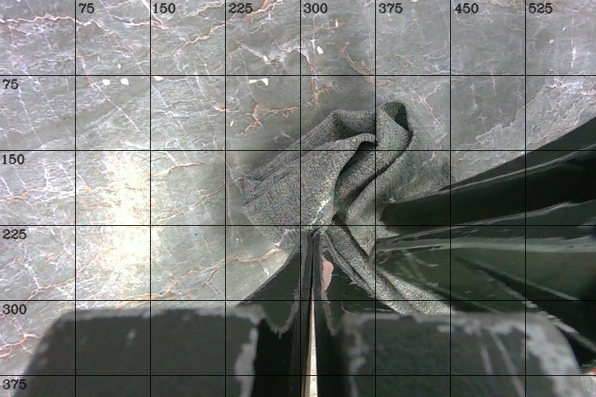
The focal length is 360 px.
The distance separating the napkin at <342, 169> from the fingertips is 0.034m.
